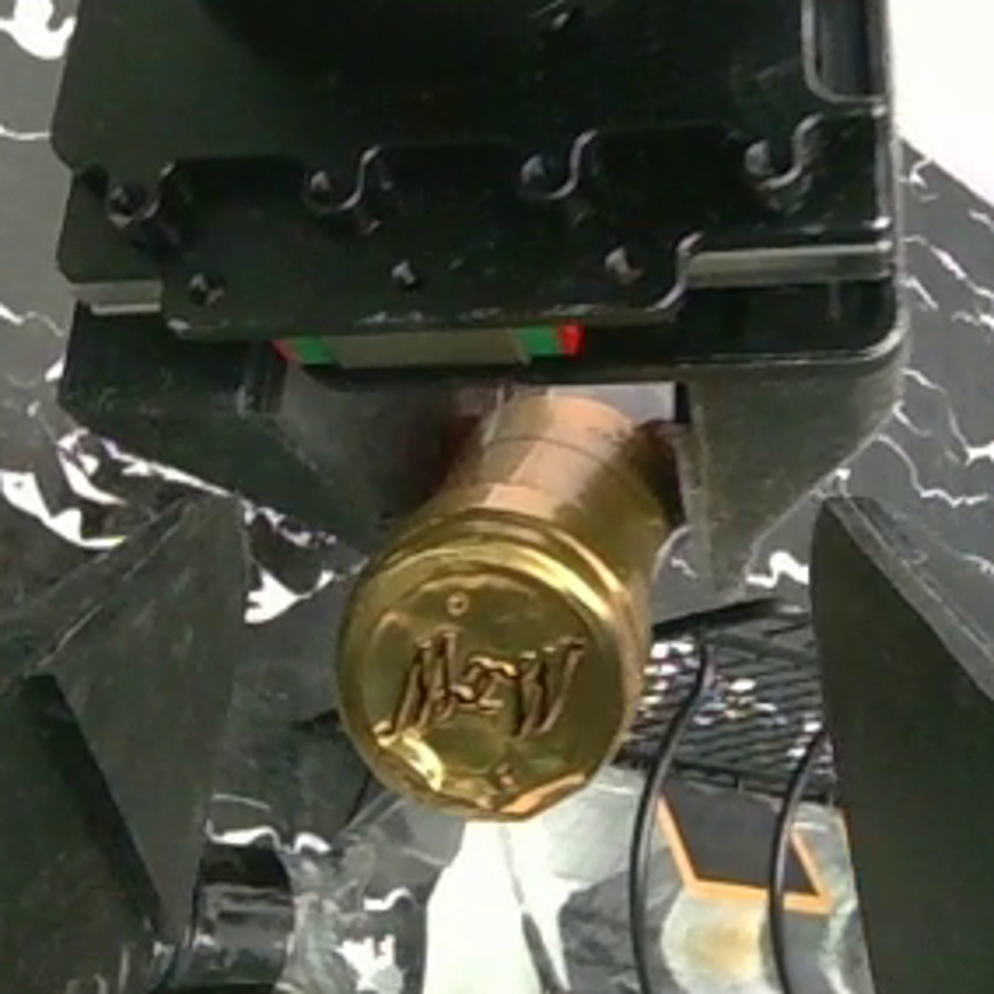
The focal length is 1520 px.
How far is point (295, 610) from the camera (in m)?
0.370
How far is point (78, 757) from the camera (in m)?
0.092
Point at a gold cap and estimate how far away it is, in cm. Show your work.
Pixel: (495, 607)
Opposite edges: (362, 578), (648, 629)
Span in pixels = √((648 − 362)² + (629 − 578)²) = 291 px
Real span ≈ 2.7 cm
Depth = focal length × real span ÷ span in pixels = 1520 × 2.7 ÷ 291 = 14.1 cm
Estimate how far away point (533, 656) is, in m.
0.141
